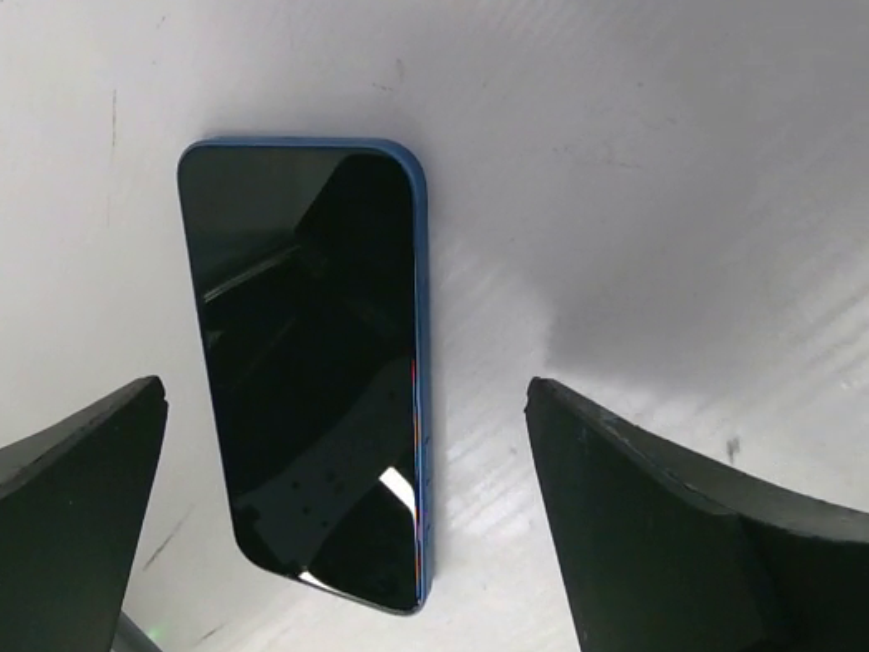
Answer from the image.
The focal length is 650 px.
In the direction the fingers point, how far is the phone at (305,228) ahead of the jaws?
Approx. 1.5 in.
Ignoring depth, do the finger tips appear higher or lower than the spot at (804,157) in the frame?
Lower.
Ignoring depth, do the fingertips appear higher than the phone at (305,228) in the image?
No.
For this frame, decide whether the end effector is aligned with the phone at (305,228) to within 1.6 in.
Yes.
